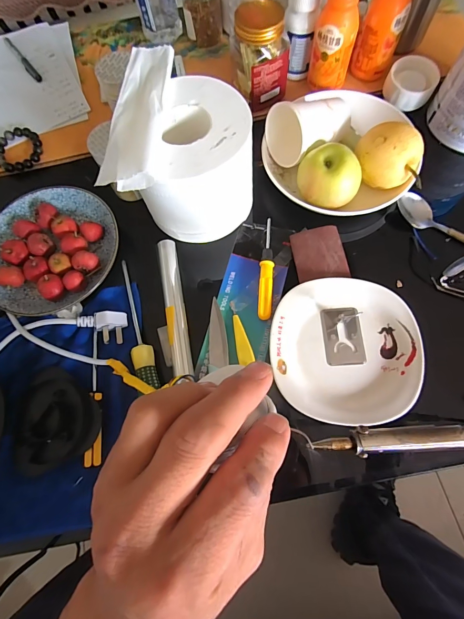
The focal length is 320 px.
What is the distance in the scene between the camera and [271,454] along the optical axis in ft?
0.47

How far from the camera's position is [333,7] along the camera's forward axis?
0.38 m

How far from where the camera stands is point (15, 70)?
0.53m

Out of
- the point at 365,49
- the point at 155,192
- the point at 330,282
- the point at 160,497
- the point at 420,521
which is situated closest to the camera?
the point at 160,497

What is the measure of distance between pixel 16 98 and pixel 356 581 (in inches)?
41.29

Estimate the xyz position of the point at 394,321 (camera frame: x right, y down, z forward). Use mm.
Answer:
(185, 14, 362)

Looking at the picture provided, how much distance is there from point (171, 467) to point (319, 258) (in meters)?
0.32

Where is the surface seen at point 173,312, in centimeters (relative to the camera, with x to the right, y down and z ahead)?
(-6.8, 0.4, 37.3)

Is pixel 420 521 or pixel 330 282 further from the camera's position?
pixel 420 521

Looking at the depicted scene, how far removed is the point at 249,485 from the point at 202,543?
1.03 inches

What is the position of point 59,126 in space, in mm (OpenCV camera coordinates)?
(-266, -282, 490)

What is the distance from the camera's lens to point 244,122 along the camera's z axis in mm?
326

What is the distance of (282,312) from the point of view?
37.1 cm

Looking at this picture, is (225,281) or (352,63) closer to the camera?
(225,281)

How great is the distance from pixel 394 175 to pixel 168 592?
42.7 centimetres

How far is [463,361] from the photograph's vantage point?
1.514 feet

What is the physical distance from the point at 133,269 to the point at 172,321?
0.12 m

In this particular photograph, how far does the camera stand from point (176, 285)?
390 mm

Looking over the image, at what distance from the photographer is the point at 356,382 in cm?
35.0

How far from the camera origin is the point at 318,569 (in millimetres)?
637

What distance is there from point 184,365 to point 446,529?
65.6 cm

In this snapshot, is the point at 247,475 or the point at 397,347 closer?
the point at 247,475

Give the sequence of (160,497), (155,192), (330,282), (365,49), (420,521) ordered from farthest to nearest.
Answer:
(420,521) → (365,49) → (330,282) → (155,192) → (160,497)
